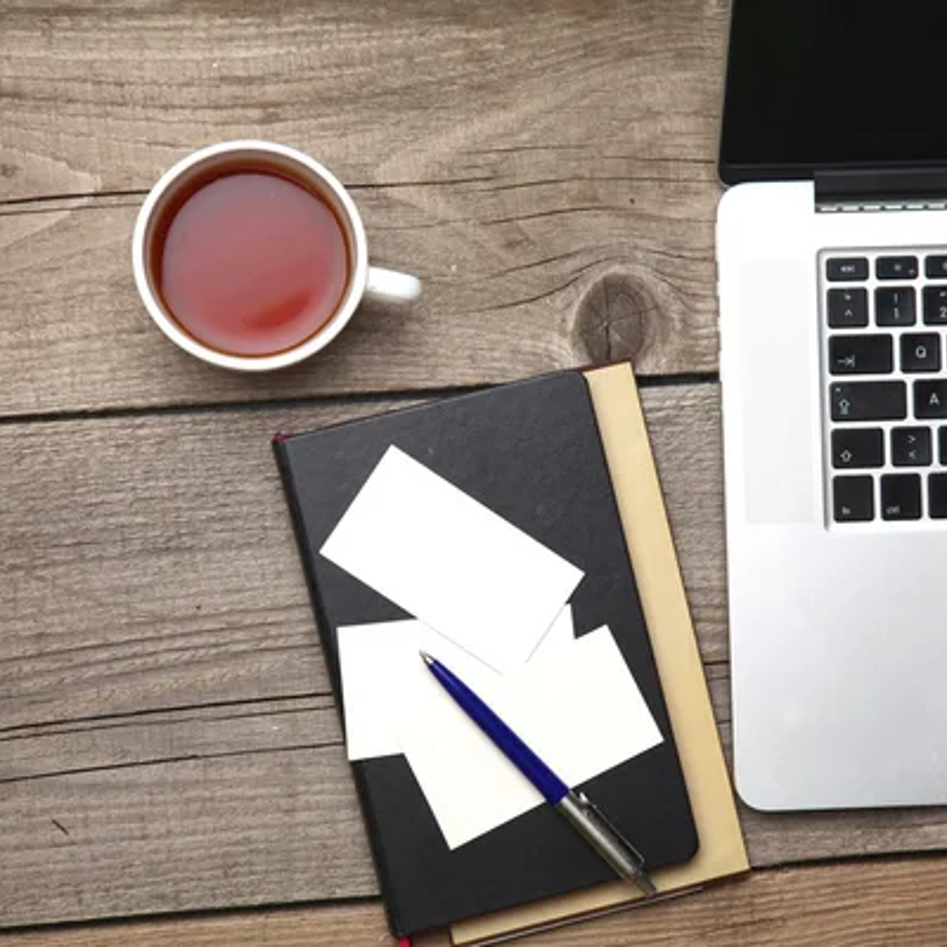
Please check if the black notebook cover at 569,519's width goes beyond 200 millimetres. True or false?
False
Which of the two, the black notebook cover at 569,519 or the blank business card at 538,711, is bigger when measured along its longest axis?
The black notebook cover
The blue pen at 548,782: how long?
131 millimetres
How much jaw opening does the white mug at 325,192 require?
86 millimetres
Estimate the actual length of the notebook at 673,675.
213 millimetres
